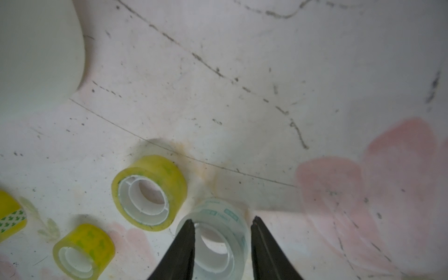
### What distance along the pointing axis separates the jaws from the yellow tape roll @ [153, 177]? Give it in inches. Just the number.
0.4

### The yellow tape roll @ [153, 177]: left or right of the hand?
left

